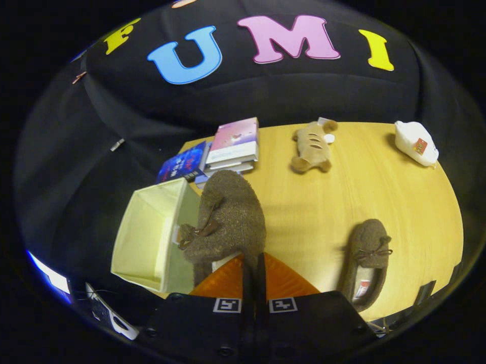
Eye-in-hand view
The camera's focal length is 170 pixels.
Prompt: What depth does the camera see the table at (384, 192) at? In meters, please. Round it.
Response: I'd say 0.32 meters.

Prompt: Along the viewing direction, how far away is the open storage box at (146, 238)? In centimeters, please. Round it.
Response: About 41 centimeters.

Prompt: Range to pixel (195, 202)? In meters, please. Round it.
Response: Its depth is about 0.38 meters.

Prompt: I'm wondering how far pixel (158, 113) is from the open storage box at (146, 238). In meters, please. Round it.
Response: Around 0.74 meters.

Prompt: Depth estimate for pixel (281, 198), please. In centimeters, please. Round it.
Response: Close to 43 centimeters.

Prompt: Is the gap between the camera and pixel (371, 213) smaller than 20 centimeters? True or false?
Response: False

